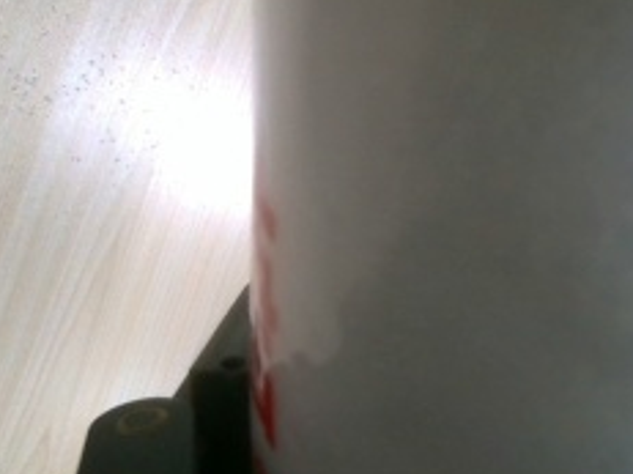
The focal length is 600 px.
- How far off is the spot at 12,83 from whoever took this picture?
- About 20.3 centimeters.
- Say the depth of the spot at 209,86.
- About 32.1 centimeters.
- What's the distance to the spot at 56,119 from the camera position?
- About 22.6 centimeters.
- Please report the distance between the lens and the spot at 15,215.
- About 22.1 centimeters.
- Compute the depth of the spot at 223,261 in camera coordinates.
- About 41.4 centimeters.
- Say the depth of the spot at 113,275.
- About 29.3 centimeters.
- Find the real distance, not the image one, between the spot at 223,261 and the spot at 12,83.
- About 22.3 centimeters.
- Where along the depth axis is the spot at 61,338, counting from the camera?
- About 27.0 centimeters.
